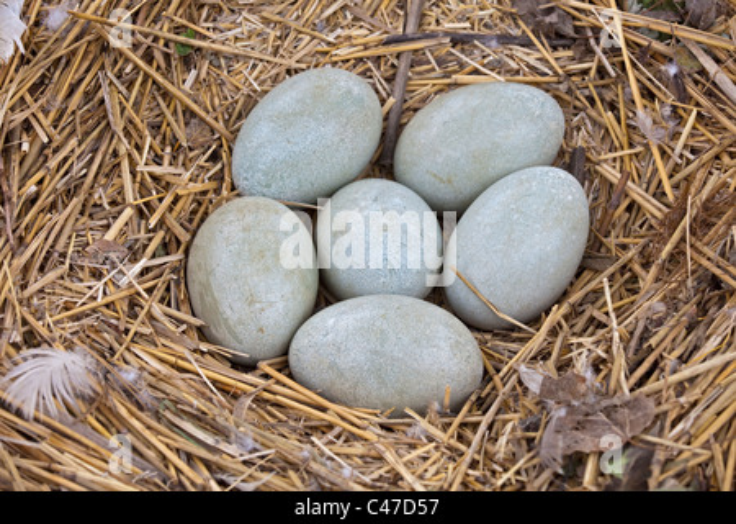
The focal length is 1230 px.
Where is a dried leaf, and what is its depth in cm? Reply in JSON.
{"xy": [584, 415], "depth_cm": 65.7}
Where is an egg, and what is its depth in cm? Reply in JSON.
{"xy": [386, 354], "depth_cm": 72.6}
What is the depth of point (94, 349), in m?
0.719
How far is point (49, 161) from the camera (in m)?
0.767
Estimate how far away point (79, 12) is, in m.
0.773
